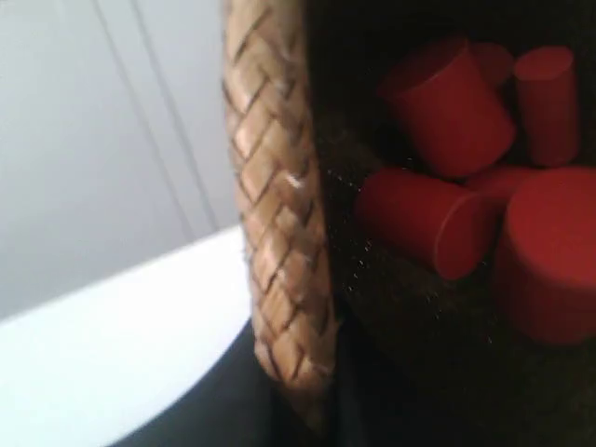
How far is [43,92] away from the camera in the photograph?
1.974ft

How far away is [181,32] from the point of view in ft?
2.012

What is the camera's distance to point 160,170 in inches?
26.23

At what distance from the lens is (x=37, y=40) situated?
578mm

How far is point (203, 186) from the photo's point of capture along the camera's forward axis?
2.288ft

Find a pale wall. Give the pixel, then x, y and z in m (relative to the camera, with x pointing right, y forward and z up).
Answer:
(92,140), at (-0.280, 0.635, 0.086)

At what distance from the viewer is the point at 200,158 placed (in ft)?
2.221

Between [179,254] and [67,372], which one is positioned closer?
[67,372]

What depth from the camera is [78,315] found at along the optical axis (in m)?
0.662

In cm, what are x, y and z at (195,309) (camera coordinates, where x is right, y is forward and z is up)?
(-14.2, 64.5, -15.0)

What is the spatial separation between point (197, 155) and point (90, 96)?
0.159m

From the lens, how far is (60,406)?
521 mm

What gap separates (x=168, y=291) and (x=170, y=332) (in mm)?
94

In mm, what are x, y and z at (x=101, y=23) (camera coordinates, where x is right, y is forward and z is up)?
(-248, 589, 228)

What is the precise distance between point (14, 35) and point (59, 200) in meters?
0.218

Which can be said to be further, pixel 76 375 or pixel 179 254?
pixel 179 254

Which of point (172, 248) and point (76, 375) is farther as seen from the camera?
point (172, 248)

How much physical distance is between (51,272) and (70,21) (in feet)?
1.165
